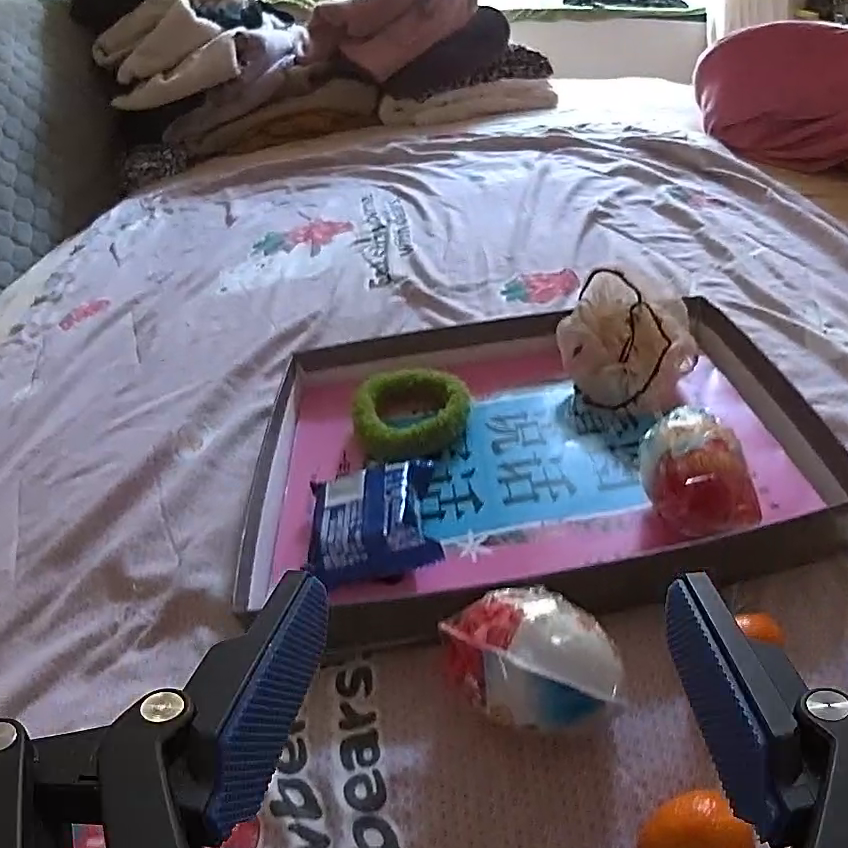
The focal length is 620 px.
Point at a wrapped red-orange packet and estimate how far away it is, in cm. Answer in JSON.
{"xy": [698, 476], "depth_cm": 26.3}
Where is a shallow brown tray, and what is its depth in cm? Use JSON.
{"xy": [798, 436], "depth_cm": 32.7}
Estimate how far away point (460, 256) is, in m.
0.578
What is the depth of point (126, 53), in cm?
100.5
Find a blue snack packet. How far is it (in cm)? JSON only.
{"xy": [373, 516], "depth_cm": 28.3}
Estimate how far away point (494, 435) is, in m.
0.368
